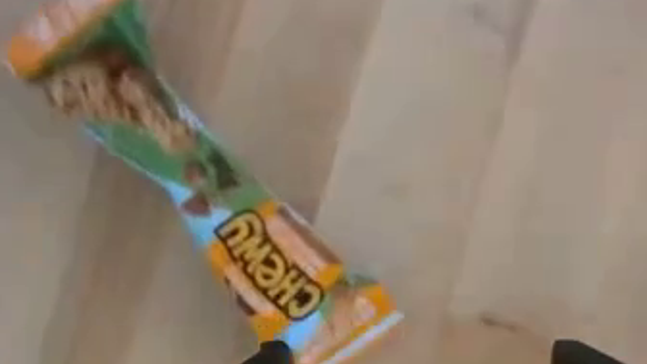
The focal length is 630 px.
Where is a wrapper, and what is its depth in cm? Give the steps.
Location: (314, 307)
Endpoints: (53, 4), (348, 359)
Apparent size = √((348 - 53)² + (359 - 4)²) = 462 px
Physical size ≈ 13.3 cm
Distance from the camera = focal length · physical size / apparent size = 630 · 13.3 / 462 = 18.1 cm
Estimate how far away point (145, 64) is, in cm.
17.7
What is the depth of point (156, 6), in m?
0.21
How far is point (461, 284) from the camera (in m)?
0.19
